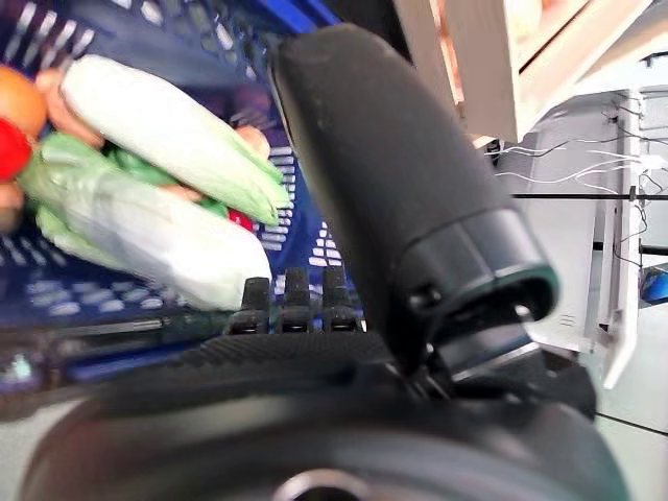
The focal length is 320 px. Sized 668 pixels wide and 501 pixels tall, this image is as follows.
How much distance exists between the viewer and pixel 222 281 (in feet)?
0.723

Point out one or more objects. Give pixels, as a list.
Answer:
- white cabinet (596,209)
